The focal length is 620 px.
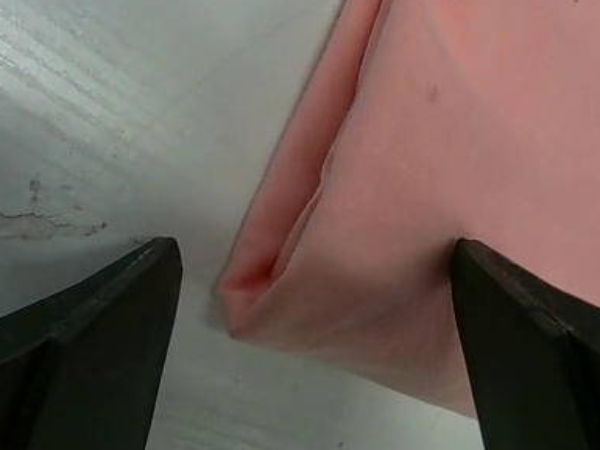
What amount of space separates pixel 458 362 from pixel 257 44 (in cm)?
9.7

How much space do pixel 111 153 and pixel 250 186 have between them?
3.6 cm

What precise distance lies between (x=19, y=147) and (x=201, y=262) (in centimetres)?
5.1

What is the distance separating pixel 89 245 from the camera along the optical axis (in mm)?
144

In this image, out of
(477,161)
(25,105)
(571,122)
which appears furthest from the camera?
(571,122)

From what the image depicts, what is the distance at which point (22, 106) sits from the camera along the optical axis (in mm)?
133

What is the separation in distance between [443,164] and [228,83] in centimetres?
5.7

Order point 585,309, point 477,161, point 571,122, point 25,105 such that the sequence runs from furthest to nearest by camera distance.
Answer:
point 571,122 > point 477,161 > point 25,105 > point 585,309

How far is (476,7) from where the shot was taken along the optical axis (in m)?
0.155

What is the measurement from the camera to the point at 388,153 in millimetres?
138

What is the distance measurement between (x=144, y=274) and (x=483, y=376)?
69 mm

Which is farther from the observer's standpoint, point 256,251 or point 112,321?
point 256,251

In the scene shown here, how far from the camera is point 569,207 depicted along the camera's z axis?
175 millimetres

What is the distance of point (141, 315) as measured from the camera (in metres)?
0.123

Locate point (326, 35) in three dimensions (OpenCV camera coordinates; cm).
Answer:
(0.7, -5.2, 16.5)

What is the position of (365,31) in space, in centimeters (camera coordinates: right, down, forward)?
(1.8, -5.2, 16.1)

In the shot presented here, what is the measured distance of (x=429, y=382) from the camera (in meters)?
0.164

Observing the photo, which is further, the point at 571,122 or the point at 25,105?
the point at 571,122

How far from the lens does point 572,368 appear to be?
0.259 feet

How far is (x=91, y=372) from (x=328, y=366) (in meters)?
0.093

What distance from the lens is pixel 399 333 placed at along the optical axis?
0.149 meters

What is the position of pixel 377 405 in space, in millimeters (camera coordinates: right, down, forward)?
(24, 54, 190)

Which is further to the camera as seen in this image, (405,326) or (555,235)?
(555,235)
